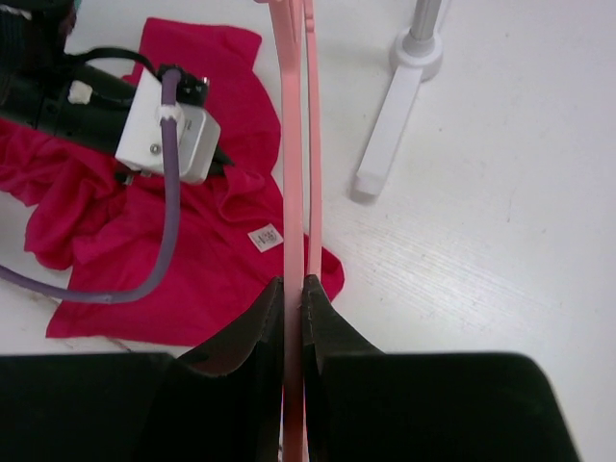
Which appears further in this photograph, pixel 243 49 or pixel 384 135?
pixel 243 49

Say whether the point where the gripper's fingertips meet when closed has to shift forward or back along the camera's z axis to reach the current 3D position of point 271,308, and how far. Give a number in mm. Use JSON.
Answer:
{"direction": "back", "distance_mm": 43}

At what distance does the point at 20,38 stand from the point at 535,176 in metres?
0.448

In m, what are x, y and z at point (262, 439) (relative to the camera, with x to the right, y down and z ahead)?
(-0.009, 0.037, 0.068)

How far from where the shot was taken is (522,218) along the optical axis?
1.306 feet

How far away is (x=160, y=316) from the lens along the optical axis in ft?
1.263

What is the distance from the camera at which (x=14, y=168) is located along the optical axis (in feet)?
1.265

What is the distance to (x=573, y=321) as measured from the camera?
0.370 meters

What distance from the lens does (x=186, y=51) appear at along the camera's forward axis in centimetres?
45.7

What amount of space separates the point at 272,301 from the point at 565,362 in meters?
0.373

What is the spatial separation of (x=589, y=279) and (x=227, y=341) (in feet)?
1.382

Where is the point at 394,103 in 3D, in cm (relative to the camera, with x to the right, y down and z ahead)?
(9.3, -14.4, 41.8)

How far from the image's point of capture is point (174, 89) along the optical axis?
0.661 feet

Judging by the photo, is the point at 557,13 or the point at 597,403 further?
the point at 557,13

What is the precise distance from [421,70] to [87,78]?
0.332 meters

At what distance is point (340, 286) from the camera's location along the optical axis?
0.378 metres

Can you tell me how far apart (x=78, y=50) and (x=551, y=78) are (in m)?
0.582

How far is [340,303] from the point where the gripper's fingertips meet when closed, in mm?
248

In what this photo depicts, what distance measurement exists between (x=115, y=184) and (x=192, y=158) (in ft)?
0.738

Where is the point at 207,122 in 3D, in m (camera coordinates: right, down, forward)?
(-0.058, -0.062, 0.213)

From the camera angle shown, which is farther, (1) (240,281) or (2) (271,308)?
(1) (240,281)

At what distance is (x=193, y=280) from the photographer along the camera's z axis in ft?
1.287

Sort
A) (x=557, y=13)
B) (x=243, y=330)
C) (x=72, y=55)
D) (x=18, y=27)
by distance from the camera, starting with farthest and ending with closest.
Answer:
(x=557, y=13) > (x=72, y=55) > (x=18, y=27) > (x=243, y=330)

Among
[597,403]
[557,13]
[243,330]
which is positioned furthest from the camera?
[557,13]

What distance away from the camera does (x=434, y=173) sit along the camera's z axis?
416 millimetres

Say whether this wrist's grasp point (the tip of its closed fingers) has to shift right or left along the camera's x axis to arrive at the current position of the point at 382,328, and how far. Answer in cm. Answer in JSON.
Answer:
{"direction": "right", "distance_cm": 7.8}

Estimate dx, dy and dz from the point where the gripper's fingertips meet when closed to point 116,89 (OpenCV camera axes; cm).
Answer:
(-12.6, -11.7, 10.7)
